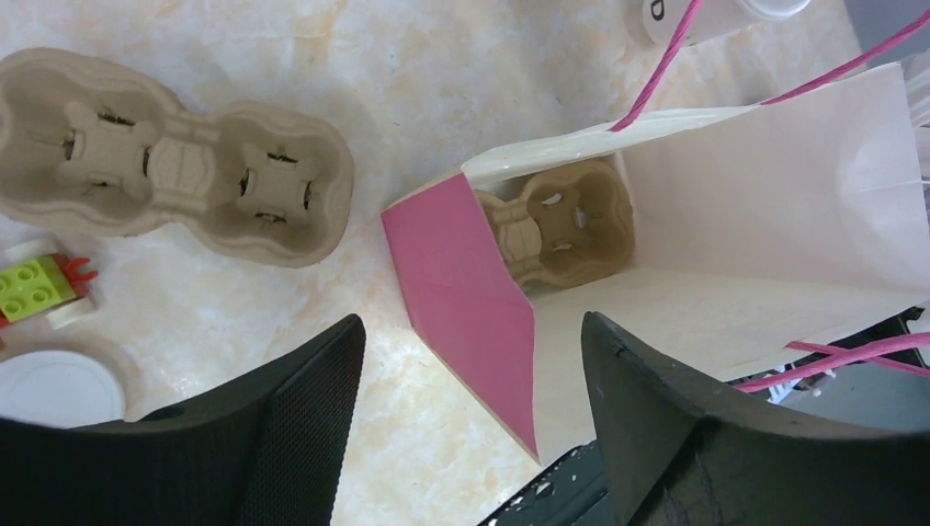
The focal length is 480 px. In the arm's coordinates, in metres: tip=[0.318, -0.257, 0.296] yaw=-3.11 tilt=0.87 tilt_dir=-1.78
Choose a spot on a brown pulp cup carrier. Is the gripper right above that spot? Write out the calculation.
Brown pulp cup carrier: at (559, 219)
Going straight down, the gripper lands at: (384, 275)
Offset right in the image ≈ 0.165 m
Offset up in the image ≈ 0.053 m
Image right, in the arm's axes = (cos(yaw), sin(yaw)) = (cos(-3.11), sin(-3.11)) = (-1.000, -0.032)
Image up, in the arm's axes = (-sin(yaw), cos(yaw)) = (0.032, -1.000)
Move = offset right × image right + offset up × image up = 0.165 × (-1.000, -0.032) + 0.053 × (0.032, -1.000) = (-0.163, -0.058) m
Target = tip + move = (0.318, -0.257) + (-0.163, -0.058) = (0.155, -0.315) m
Length of the move = √((-0.163)² + (-0.058)²) = 0.173 m
Lined up (within 0.02 m)? 0.173 ≥ 0.02, so no
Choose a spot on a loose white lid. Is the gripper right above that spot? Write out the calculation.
Loose white lid: at (55, 389)
Going straight down, the gripper lands at: (384, 275)
Offset right in the image ≈ -0.237 m
Offset up in the image ≈ -0.079 m
Image right, in the arm's axes = (cos(yaw), sin(yaw)) = (cos(-3.11), sin(-3.11)) = (-1.000, -0.032)
Image up, in the arm's axes = (-sin(yaw), cos(yaw)) = (0.032, -1.000)
Move = offset right × image right + offset up × image up = -0.237 × (-1.000, -0.032) + (-0.079) × (0.032, -1.000) = (0.234, 0.087) m
Target = tip + move = (0.318, -0.257) + (0.234, 0.087) = (0.552, -0.170) m
Length of the move = √(0.234² + 0.087²) = 0.250 m
Lined up (within 0.02 m)? 0.250 ≥ 0.02, so no
